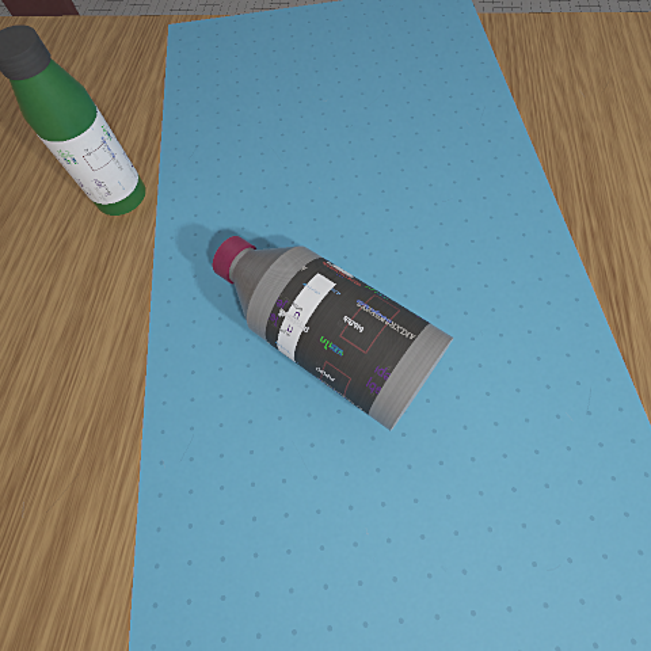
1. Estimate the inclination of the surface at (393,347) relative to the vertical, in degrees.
86 deg
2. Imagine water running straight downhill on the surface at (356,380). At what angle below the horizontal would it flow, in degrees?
53 deg
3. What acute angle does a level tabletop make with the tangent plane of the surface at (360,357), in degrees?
30 deg
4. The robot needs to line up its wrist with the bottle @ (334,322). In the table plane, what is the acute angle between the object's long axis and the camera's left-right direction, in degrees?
37 deg
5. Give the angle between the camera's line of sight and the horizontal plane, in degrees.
66 deg
